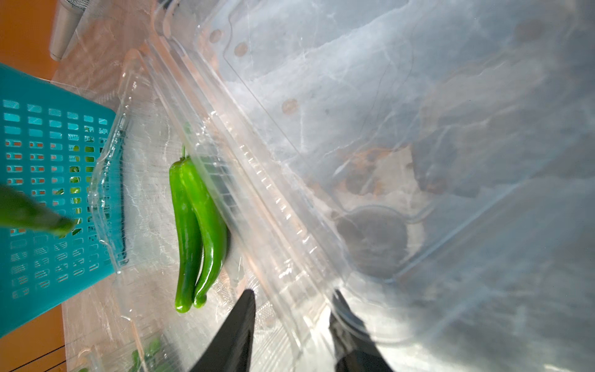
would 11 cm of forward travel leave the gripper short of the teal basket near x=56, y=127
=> Yes.
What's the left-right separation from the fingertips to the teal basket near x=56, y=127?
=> Left: 244 mm.
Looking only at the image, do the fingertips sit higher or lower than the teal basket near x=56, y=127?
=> Lower.
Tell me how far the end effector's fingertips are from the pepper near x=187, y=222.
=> 104 mm.
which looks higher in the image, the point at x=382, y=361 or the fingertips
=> The fingertips.
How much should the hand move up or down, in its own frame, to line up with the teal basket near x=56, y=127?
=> Up: 39 mm.
